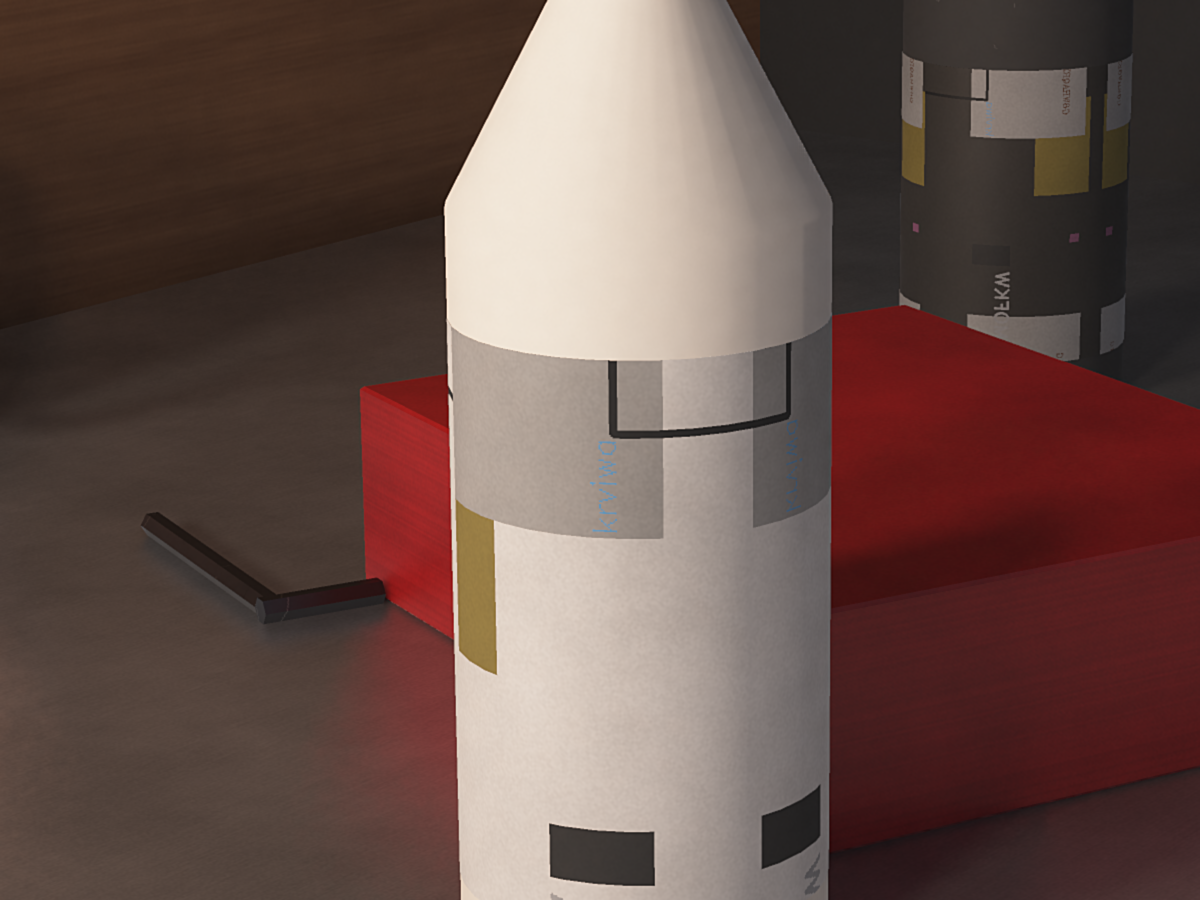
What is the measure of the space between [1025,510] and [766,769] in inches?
5.61

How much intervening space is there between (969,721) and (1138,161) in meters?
0.65

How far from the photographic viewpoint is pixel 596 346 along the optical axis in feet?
1.96

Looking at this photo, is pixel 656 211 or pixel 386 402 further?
pixel 386 402

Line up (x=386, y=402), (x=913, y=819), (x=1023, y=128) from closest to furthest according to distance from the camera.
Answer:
(x=913, y=819), (x=386, y=402), (x=1023, y=128)

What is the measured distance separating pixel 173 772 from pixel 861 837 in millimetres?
148

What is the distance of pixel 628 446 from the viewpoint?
1.973 feet

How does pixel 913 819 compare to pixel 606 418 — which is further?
pixel 913 819

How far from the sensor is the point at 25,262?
1.14 m

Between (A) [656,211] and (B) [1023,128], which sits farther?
(B) [1023,128]

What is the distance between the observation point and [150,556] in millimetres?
892

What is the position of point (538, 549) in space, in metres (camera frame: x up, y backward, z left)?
(-0.017, -0.612, 0.011)

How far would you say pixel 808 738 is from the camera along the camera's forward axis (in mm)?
634

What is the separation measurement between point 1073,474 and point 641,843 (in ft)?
0.62

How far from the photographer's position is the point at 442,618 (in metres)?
0.83

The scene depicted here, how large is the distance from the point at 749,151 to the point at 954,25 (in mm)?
398

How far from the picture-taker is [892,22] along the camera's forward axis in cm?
138.4

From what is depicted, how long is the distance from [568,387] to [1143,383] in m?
0.47

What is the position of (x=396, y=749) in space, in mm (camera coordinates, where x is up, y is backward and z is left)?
(-64, -760, 43)

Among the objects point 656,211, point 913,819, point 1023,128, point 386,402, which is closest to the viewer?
point 656,211

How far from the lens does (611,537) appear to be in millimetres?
606

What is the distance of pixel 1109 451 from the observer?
0.79m

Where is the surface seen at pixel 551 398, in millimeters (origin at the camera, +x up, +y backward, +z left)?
(9, -603, 8)
